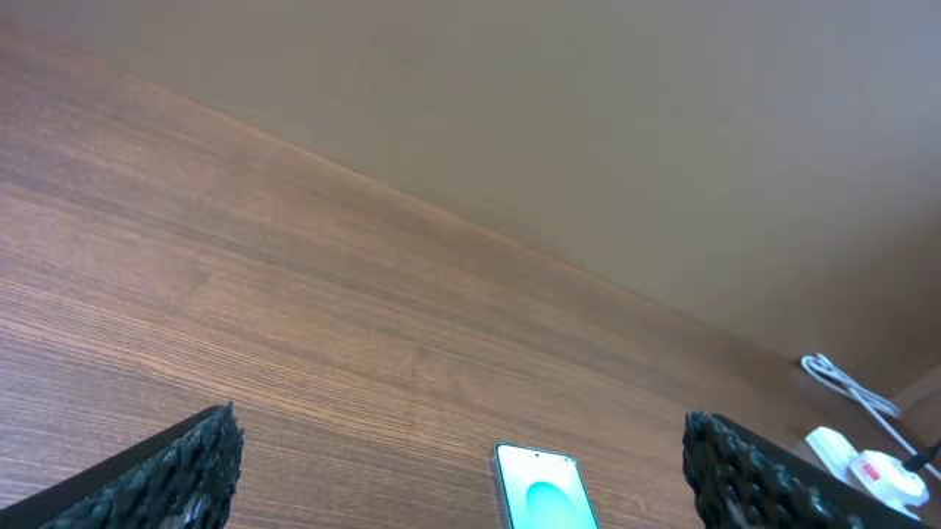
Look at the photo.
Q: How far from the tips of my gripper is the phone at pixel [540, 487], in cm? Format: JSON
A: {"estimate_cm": 25.6}
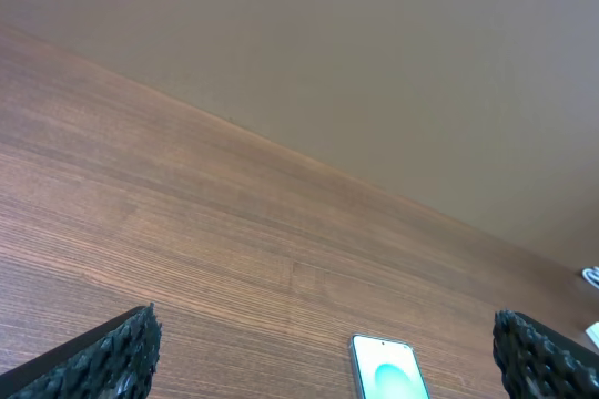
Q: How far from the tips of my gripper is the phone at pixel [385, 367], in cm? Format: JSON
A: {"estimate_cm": 25.7}
